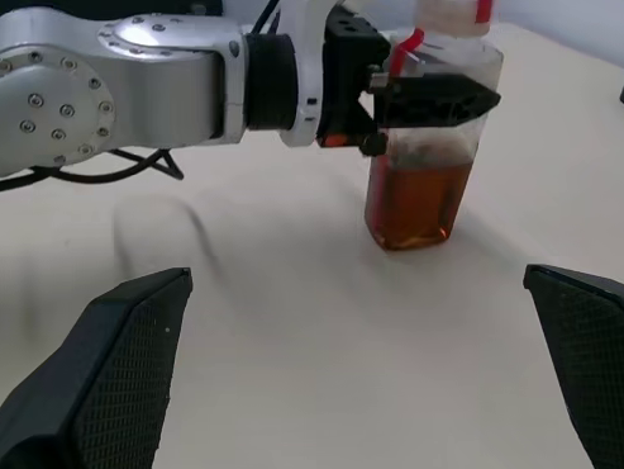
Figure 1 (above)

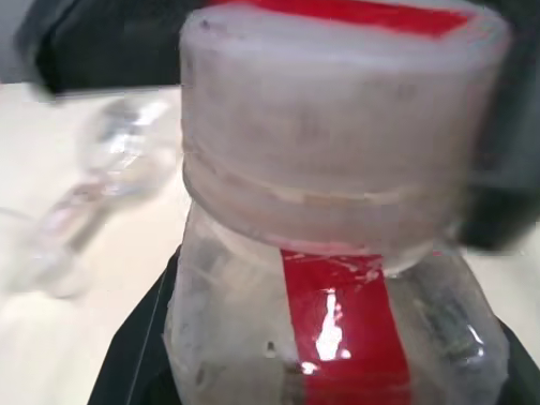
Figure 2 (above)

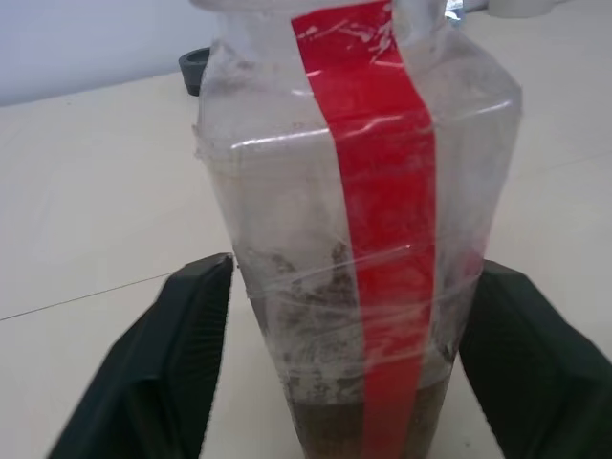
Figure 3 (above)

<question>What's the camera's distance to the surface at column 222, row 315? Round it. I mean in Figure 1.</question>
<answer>Approximately 28 centimeters.</answer>
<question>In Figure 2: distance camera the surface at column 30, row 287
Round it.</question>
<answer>Approximately 26 centimeters.</answer>
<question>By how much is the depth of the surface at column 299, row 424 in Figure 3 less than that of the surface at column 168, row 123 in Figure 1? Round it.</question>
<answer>16 centimeters.</answer>
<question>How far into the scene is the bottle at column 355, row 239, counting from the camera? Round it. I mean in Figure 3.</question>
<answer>Approximately 6 centimeters.</answer>
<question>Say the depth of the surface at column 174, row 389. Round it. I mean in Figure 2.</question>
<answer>Approximately 6 centimeters.</answer>
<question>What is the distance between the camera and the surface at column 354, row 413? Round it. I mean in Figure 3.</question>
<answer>Approximately 7 centimeters.</answer>
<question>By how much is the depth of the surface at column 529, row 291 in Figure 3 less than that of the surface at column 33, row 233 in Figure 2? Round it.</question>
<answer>17 centimeters.</answer>
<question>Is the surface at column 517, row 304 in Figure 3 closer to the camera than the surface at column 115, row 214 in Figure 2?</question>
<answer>Yes.</answer>
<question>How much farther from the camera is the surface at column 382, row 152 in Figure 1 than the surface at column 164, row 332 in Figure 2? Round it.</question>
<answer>23 centimeters.</answer>
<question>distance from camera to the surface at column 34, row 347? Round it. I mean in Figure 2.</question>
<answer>Approximately 23 centimeters.</answer>
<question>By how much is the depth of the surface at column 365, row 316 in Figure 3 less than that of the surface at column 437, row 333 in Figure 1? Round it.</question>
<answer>21 centimeters.</answer>
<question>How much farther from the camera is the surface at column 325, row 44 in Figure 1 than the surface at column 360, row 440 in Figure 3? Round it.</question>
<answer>17 centimeters.</answer>
